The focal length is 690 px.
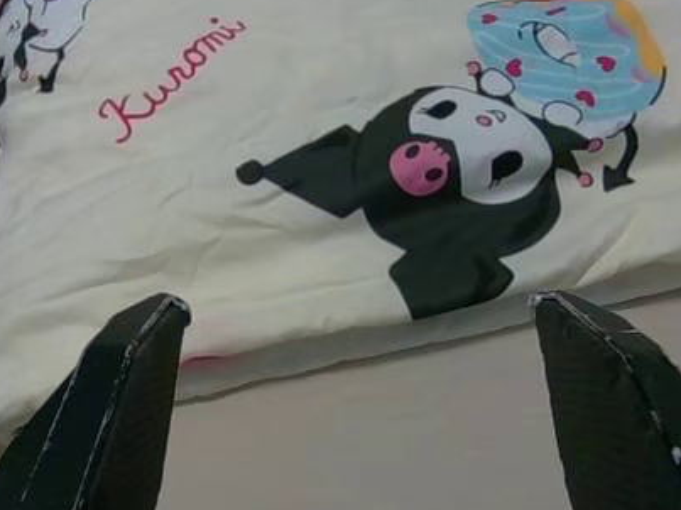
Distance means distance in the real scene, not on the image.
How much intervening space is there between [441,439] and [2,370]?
0.272 meters

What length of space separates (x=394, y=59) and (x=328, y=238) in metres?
0.143

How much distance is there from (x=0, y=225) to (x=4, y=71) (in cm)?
16.0

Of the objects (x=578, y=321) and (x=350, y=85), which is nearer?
(x=578, y=321)

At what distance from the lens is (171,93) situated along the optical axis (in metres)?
0.496

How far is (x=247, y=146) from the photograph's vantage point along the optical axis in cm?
46.2

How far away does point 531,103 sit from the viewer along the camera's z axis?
460 millimetres

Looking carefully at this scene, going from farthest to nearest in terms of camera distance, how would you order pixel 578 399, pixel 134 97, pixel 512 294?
1. pixel 134 97
2. pixel 512 294
3. pixel 578 399

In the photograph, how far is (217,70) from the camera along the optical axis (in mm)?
503

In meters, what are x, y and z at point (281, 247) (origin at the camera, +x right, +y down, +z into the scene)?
(-0.037, -0.005, 0.435)

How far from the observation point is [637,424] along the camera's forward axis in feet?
0.265

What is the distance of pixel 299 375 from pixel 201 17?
288mm

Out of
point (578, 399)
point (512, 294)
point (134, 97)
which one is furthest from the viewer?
point (134, 97)

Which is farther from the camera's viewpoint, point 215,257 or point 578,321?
point 215,257

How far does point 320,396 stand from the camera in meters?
0.433

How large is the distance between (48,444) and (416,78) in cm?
43.5

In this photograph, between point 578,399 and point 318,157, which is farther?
point 318,157

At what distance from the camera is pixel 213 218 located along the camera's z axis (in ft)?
1.442

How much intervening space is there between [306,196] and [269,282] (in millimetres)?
61

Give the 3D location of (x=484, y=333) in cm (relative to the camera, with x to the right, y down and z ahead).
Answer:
(9.0, 4.9, 44.2)

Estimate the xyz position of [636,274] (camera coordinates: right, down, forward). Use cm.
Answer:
(17.6, 1.2, 42.4)

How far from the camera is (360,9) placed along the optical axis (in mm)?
521

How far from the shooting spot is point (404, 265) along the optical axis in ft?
1.392
